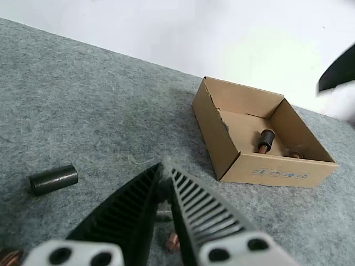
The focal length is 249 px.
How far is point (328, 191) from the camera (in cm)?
35.3
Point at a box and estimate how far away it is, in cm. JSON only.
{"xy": [233, 160], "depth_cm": 26.7}
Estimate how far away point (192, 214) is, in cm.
9.5
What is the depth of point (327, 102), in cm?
56.0
